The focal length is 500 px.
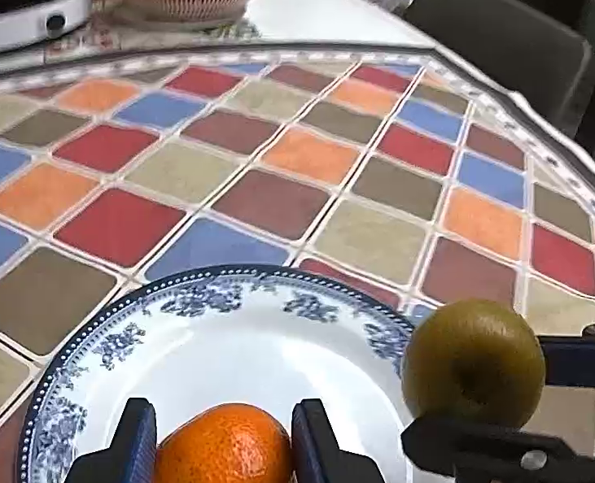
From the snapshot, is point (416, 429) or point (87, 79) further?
point (87, 79)

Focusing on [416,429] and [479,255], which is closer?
[416,429]

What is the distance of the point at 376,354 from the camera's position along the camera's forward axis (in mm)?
257

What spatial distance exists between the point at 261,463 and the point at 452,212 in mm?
316

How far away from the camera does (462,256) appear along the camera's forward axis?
0.34 meters

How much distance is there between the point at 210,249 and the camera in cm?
31.0

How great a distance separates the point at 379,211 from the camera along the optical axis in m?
0.37

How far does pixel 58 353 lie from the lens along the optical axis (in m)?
0.22

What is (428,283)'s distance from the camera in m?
0.32

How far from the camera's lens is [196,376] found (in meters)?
0.23

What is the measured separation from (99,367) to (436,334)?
0.530 feet

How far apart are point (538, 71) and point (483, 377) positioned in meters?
0.66

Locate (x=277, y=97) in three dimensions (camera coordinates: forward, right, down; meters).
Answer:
(0.489, -0.017, -0.144)

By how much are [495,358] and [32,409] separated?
0.627 feet

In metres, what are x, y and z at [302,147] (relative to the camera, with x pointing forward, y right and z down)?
(0.420, 0.005, -0.079)

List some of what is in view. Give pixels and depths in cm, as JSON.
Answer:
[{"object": "blue-and-white plate", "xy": [254, 303], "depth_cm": 26.9}, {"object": "pear", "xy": [474, 360], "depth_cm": 13.6}, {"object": "hotpot cooker", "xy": [10, 2], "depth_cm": 50.3}]

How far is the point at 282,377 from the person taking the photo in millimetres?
243

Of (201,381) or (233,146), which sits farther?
(233,146)
